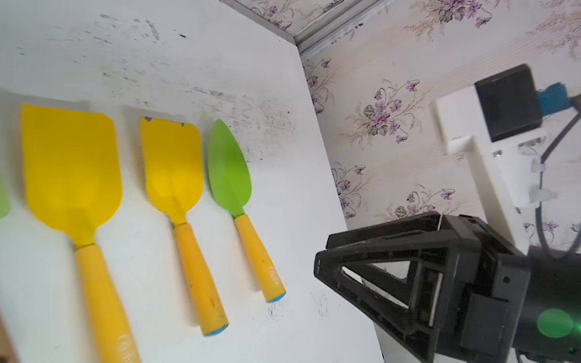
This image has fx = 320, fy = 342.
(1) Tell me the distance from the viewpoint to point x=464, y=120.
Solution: 17.6 cm or so.
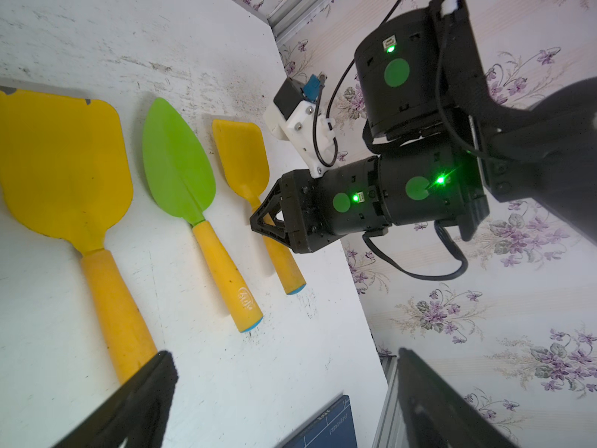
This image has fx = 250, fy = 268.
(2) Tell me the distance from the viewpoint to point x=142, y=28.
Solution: 25.0 cm or so.
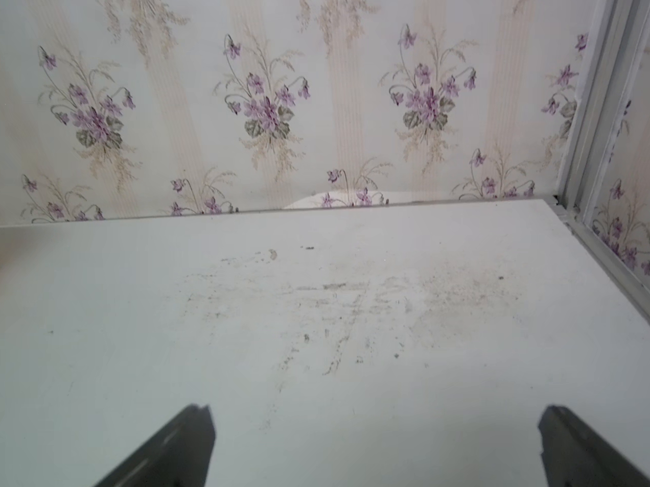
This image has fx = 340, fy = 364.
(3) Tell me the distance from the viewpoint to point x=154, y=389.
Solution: 28.9 cm or so.
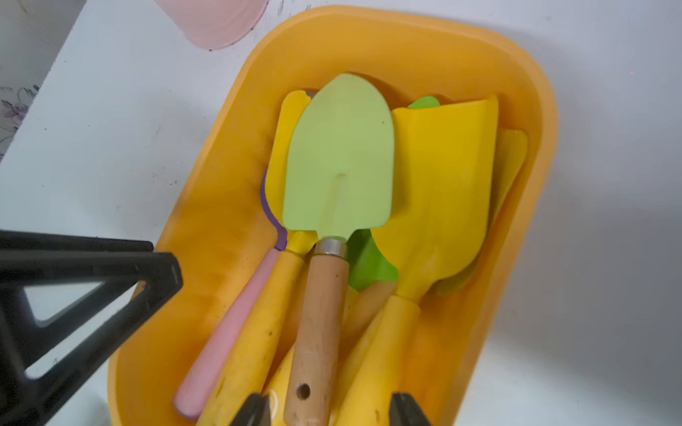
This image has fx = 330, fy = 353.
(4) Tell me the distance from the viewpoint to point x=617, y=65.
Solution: 20.7 cm or so.
